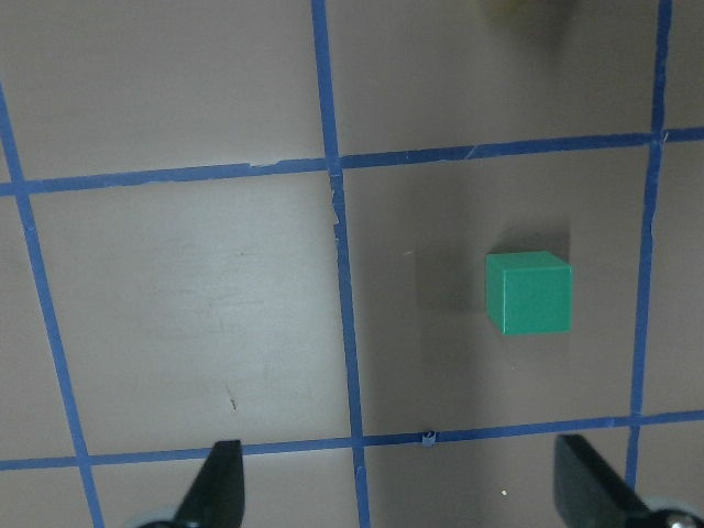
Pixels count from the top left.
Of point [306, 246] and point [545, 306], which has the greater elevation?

It's point [545, 306].

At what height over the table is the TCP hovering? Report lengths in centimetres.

I'd estimate 25.1 cm.

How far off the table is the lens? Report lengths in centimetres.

The camera is at 39.1 cm.

